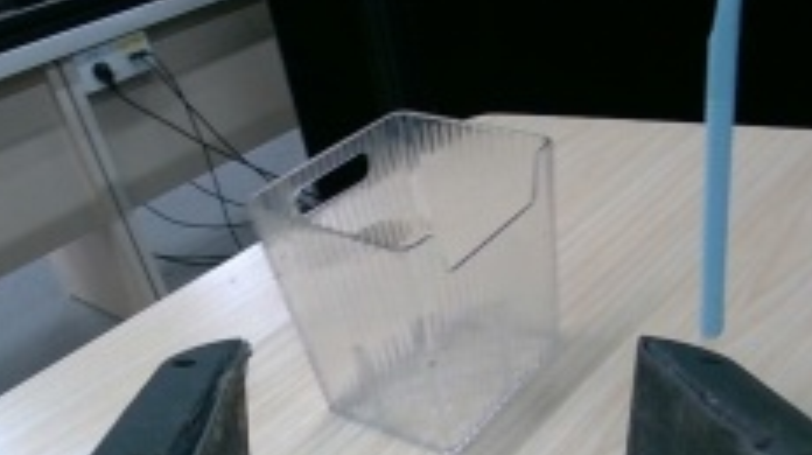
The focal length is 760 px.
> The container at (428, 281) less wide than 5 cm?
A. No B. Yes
A. No
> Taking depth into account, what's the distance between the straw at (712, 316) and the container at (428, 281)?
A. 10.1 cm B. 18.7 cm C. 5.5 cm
A. 10.1 cm
